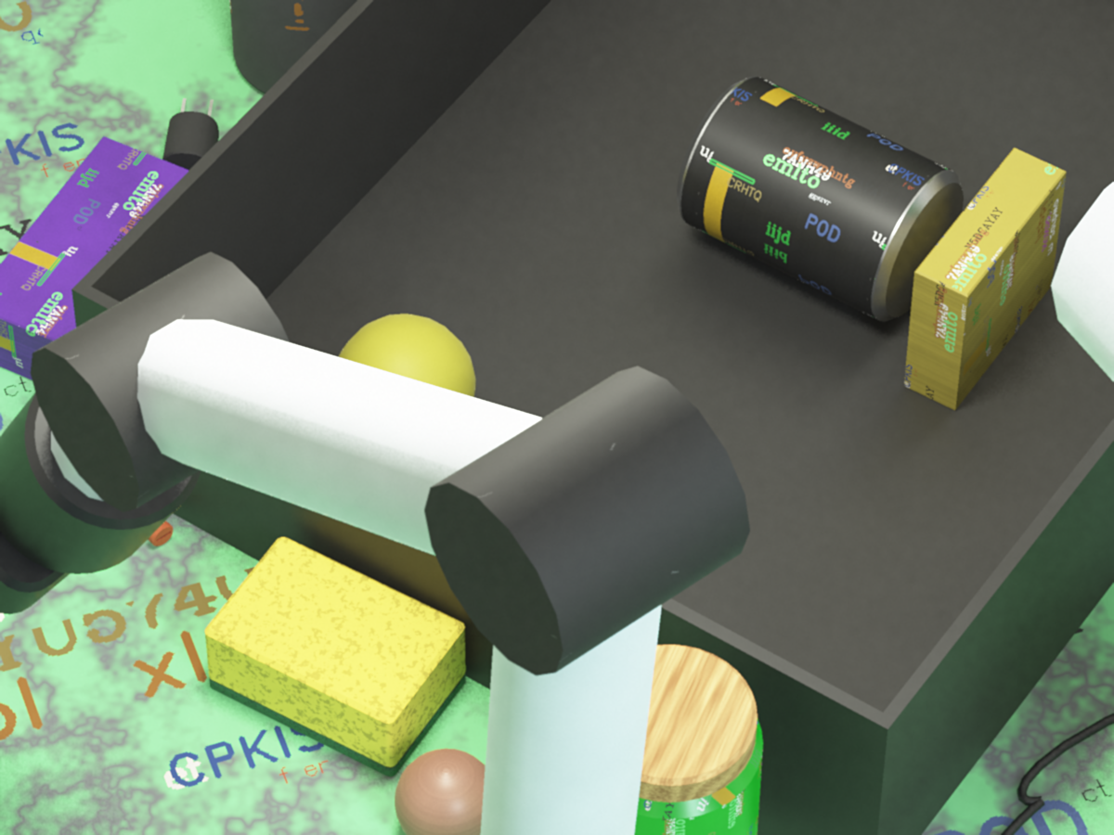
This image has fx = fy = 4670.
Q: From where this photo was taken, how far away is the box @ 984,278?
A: It's roughly 2.01 metres from the lens.
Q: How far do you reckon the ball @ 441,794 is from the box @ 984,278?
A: They're about 0.34 metres apart.
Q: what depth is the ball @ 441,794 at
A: Somewhere near 1.88 metres.
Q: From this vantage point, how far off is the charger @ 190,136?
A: Roughly 2.13 metres from the viewpoint.
